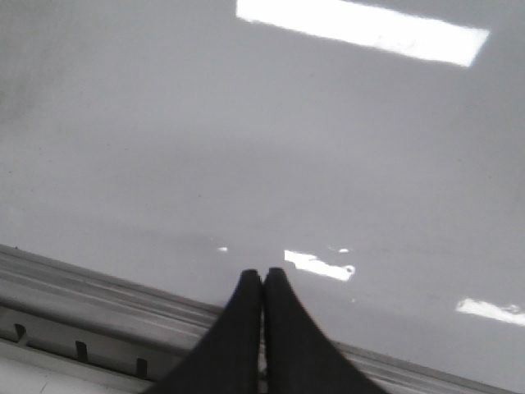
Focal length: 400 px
Q1. Could you work out the full three-part move from my fingertips to the whiteboard at pixel (271,148)?
A1. Right: 0.3 cm, up: 2.3 cm, forward: 8.2 cm.

